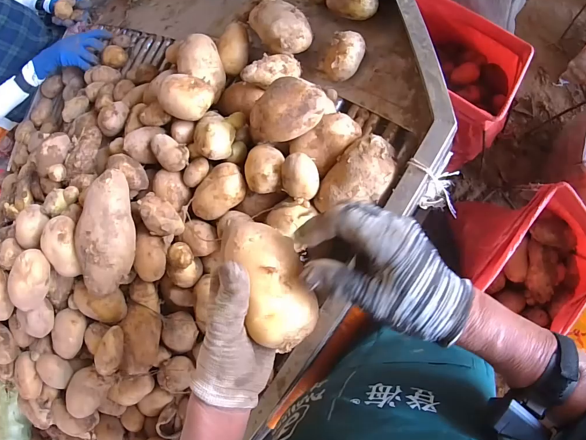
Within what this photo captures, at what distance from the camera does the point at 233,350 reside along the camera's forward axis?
261 millimetres

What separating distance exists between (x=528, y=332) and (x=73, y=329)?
1.910ft

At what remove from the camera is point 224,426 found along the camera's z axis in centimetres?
26.8

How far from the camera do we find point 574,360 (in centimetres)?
20.6

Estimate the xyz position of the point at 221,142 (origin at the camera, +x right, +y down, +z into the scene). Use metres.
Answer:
(-0.092, -0.103, 0.451)

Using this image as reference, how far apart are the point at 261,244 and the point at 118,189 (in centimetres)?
24.7

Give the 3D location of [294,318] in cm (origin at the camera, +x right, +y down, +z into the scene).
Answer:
(0.1, 7.6, 26.9)

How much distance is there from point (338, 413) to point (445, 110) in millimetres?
362

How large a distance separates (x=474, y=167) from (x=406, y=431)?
3.359ft

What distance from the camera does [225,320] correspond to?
25.6 centimetres

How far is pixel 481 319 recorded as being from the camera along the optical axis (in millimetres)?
229

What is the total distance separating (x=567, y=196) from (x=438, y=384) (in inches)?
16.05

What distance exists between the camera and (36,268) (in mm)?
387

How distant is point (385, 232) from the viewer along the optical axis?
24.1cm

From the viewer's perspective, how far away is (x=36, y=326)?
410 mm

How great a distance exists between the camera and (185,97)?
0.435 m

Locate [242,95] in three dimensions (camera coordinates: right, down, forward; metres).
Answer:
(-0.071, -0.182, 0.495)
